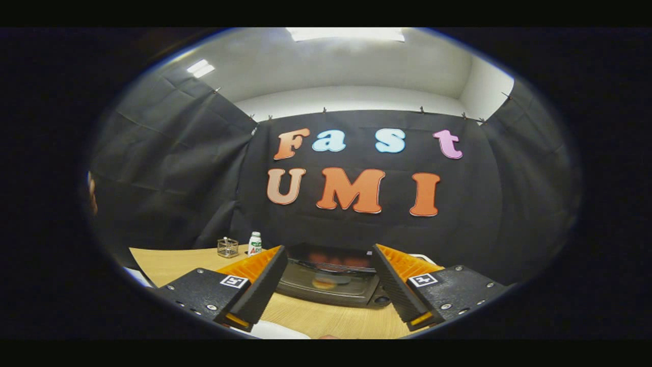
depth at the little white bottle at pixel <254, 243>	0.632 metres.
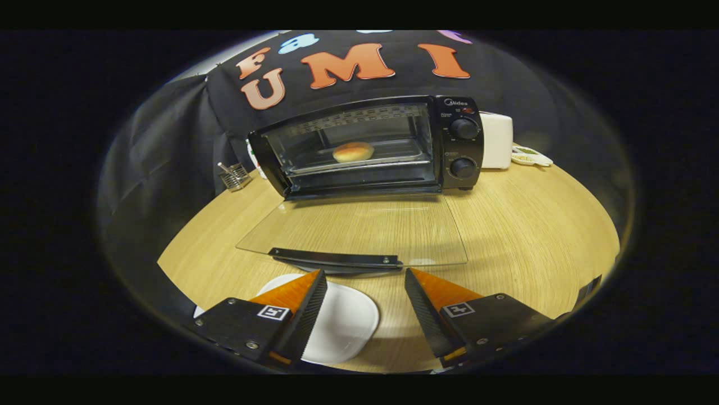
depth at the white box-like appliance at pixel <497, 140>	0.265 metres.
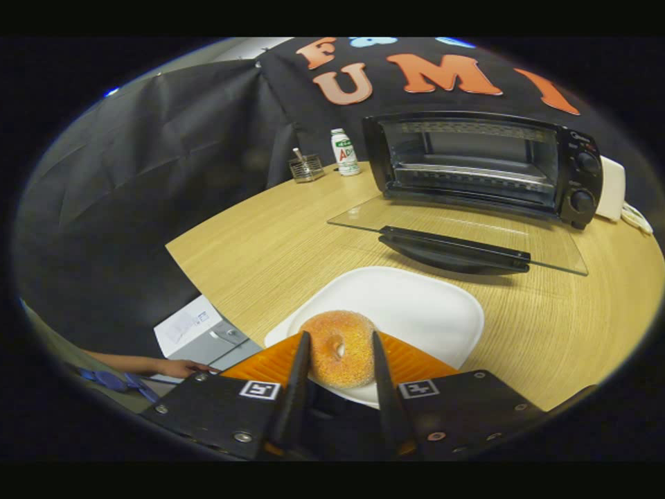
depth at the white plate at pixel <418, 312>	0.171 metres.
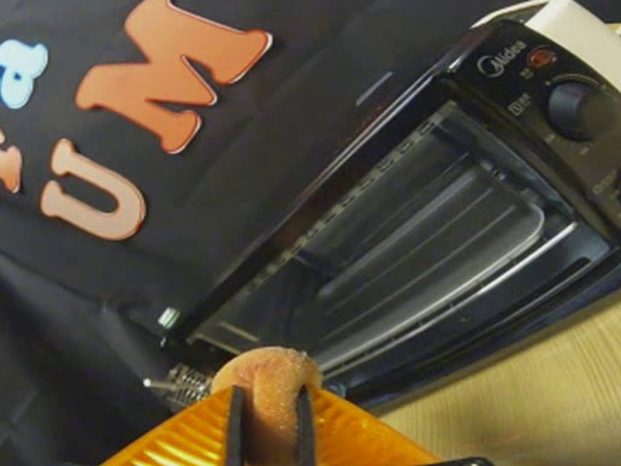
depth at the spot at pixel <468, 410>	0.214 metres.
